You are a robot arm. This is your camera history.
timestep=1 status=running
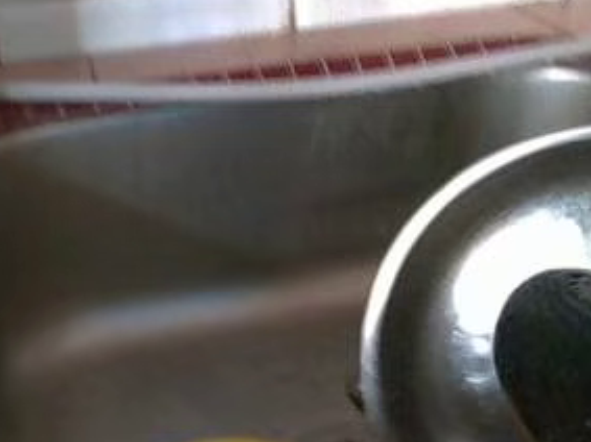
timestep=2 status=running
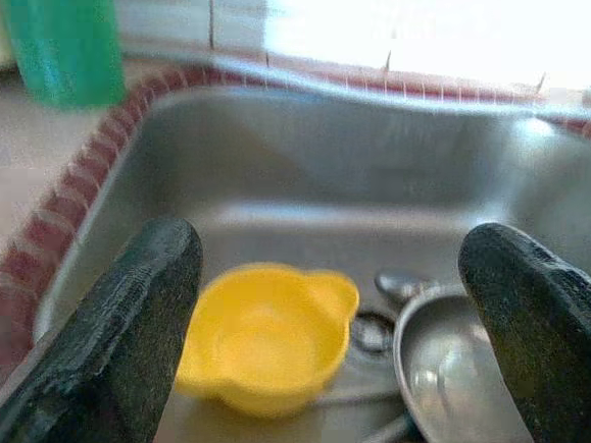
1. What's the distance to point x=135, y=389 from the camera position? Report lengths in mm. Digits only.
67
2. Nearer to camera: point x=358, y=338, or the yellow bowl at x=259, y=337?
yellow bowl at x=259, y=337
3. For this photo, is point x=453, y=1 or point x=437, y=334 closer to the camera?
point x=437, y=334
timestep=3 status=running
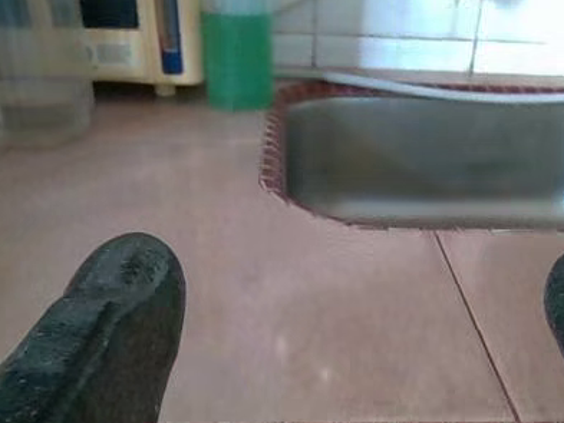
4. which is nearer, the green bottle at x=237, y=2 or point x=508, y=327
point x=508, y=327
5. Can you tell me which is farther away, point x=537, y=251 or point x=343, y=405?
point x=537, y=251
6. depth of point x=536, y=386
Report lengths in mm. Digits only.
208
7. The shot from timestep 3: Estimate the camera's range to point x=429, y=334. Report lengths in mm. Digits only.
236
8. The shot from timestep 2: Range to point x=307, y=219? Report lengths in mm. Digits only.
436
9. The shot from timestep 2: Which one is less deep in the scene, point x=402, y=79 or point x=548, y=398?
point x=548, y=398
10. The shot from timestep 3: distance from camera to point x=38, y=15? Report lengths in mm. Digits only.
414
